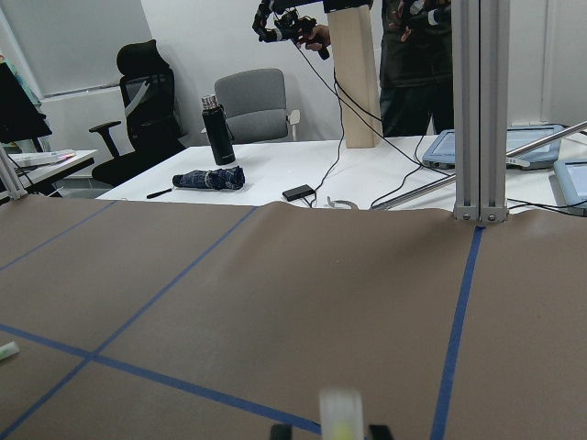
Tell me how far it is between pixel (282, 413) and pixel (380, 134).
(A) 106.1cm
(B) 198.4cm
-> (A) 106.1cm
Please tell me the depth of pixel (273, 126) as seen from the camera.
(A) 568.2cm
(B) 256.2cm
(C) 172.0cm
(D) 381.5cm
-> (B) 256.2cm
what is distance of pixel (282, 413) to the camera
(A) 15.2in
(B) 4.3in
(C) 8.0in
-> (A) 15.2in
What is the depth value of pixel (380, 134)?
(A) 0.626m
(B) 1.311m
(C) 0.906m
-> (B) 1.311m
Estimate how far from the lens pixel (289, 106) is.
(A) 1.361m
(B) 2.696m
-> (B) 2.696m
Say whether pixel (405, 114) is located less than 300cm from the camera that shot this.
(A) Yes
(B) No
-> (A) Yes
